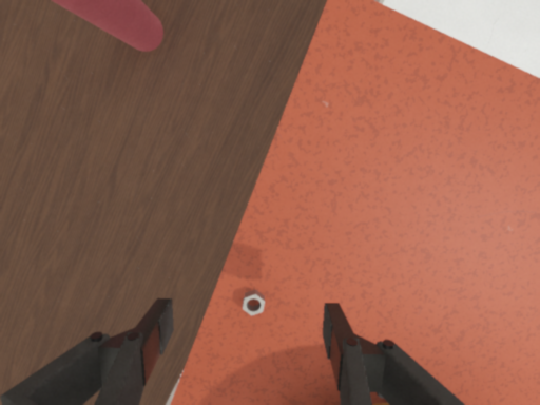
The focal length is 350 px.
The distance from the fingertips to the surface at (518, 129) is 7.3in.
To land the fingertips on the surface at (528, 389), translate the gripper 7.7in right, 3.5in down and 1.8in forward.
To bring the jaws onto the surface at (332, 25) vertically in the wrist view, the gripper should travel 5.8in up.
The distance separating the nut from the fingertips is 1.5in.
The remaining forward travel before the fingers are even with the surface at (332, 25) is 1.7in.
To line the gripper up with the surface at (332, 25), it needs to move 1.7in right.
